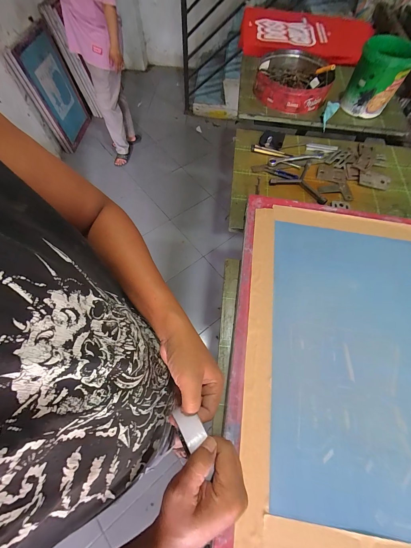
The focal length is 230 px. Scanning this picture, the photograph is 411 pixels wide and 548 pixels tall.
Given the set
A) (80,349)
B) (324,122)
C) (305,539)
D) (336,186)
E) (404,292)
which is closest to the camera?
(80,349)

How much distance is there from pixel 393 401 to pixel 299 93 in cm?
85.0

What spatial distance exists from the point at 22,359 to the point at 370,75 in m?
1.035

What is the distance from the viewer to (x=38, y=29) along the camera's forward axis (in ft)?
4.548

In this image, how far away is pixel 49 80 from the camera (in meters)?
1.532

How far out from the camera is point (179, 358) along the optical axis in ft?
0.854

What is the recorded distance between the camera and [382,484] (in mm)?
349

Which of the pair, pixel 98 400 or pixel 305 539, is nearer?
pixel 98 400

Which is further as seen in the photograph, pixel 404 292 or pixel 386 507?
pixel 404 292

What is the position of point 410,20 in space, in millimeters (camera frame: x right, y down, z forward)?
(1037, -1283, 1150)

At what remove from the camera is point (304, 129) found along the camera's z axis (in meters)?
0.795

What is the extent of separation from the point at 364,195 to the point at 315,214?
20.5cm

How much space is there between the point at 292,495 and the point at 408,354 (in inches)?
13.10

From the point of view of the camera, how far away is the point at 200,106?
2020mm

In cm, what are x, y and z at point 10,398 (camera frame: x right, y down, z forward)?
(-13.1, 8.3, 15.2)

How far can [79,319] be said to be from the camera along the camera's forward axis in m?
0.202

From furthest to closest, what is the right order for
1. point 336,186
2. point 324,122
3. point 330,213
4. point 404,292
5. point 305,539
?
point 324,122, point 336,186, point 330,213, point 404,292, point 305,539

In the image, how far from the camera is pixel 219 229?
1654mm

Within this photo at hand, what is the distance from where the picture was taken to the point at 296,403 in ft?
1.278

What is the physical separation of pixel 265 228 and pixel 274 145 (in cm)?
33.8

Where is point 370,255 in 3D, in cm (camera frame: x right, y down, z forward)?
(37.1, -4.1, 50.9)

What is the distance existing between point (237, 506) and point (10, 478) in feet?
0.625

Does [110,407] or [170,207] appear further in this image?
[170,207]
